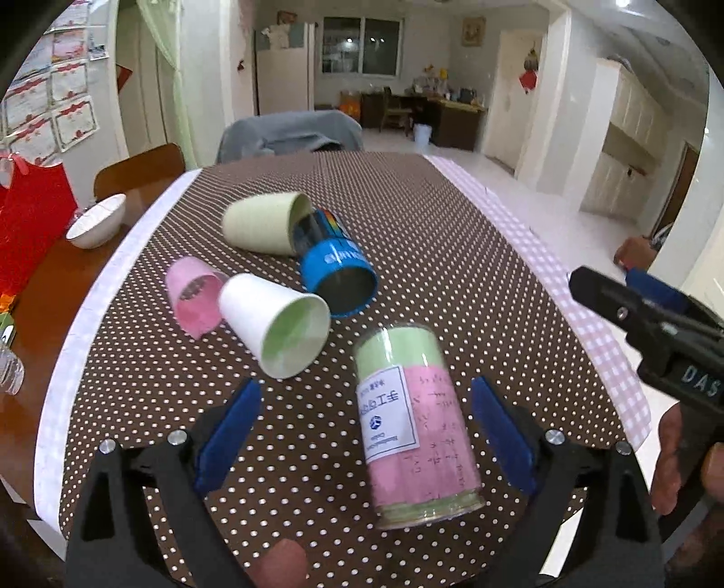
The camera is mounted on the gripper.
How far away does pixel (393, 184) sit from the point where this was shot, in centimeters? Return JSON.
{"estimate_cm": 51}
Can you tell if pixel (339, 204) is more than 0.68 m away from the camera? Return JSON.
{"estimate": false}
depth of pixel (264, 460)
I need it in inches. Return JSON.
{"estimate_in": 7}
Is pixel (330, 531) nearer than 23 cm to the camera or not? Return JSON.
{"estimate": true}
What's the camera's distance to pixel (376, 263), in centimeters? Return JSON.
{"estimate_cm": 34}
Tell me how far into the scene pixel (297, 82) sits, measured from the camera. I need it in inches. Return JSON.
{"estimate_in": 104}
